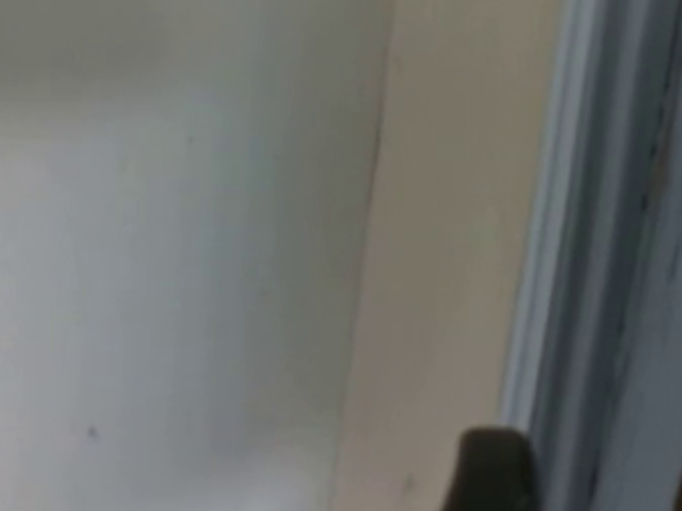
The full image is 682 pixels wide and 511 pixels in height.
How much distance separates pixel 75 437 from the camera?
15.6 cm

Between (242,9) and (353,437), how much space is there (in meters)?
0.09

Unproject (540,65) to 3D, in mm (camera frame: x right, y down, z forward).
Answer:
(30, -29, 181)

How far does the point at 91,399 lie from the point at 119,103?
0.04 metres

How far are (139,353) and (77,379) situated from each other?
1.1 centimetres

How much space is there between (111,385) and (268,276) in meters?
0.04

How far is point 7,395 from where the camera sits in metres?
0.14

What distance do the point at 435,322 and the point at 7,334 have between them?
80 millimetres

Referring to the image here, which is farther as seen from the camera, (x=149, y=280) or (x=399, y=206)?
(x=399, y=206)

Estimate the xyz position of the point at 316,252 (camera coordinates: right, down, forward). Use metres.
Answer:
(-0.004, 0.000, 0.197)

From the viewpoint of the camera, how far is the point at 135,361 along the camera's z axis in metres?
0.16

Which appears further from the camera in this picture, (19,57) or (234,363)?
(234,363)

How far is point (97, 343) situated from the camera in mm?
156

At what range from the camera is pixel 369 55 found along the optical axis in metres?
0.20

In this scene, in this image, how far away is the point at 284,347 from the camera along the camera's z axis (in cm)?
19.5

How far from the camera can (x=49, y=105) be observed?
0.459ft

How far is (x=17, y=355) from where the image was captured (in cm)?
14.4

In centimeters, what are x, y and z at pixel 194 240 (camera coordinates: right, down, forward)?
(-2.0, -0.2, 16.8)

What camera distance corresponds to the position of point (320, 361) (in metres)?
0.21

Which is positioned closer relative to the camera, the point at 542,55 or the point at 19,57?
the point at 19,57

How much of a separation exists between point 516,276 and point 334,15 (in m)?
0.05
